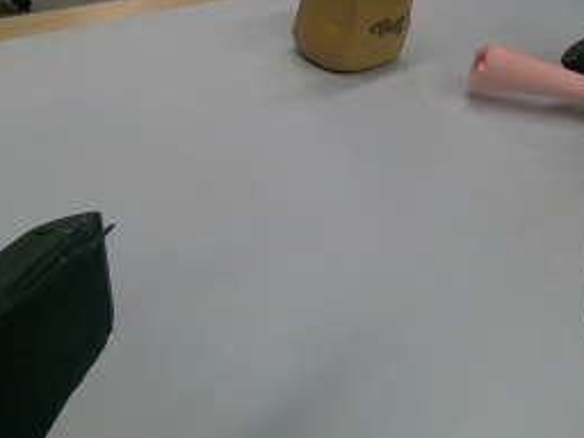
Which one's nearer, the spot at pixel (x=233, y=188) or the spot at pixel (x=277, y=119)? spot at pixel (x=233, y=188)
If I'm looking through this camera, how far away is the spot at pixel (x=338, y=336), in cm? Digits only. 18.4
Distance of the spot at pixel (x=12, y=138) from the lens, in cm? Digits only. 25.7
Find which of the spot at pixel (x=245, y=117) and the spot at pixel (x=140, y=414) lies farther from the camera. spot at pixel (x=245, y=117)
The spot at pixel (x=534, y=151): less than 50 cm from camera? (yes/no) yes
